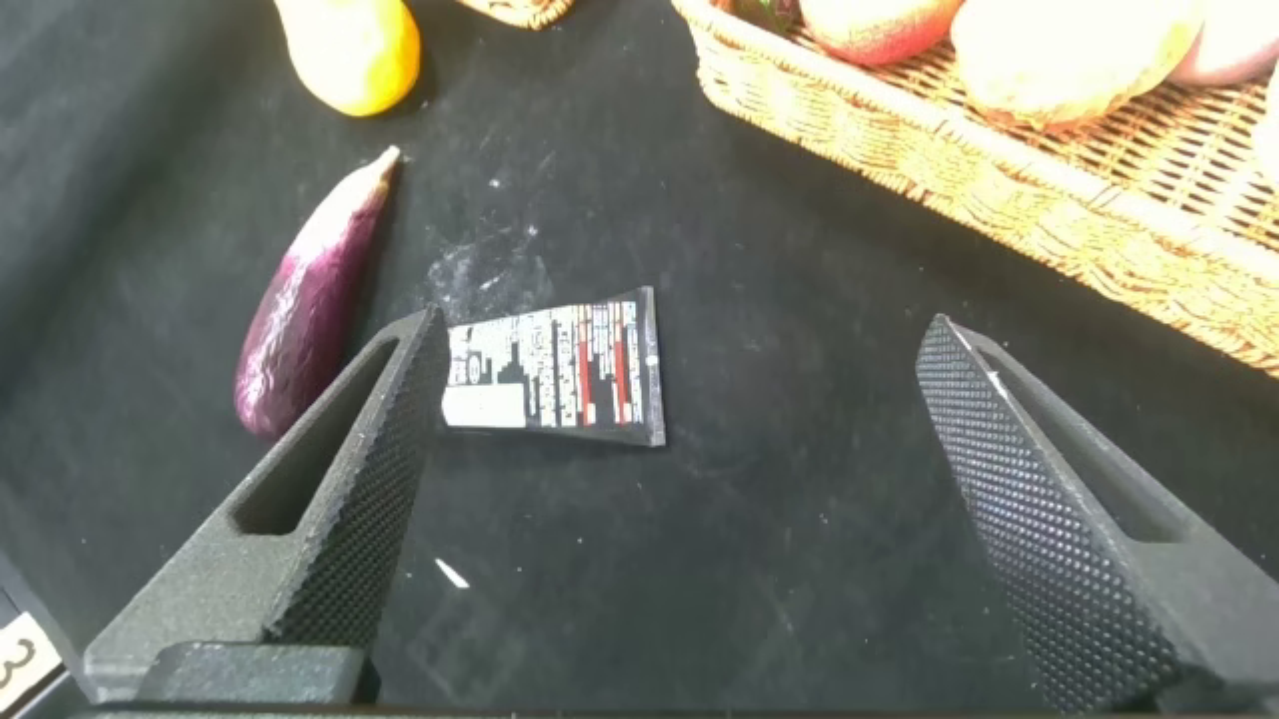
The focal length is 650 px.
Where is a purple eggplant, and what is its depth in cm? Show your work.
Position in the image: (290, 356)
Edges: (268, 437), (340, 183)
Apparent size = sqrt((340 - 268)^2 + (437 - 183)^2) = 264 px
Physical size ≈ 14.4 cm
Depth = focal length * physical size / apparent size = 650 * 14.4 / 264 = 35.5 cm
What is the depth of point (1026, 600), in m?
0.095
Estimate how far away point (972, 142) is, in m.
0.220
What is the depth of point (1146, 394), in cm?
24.7
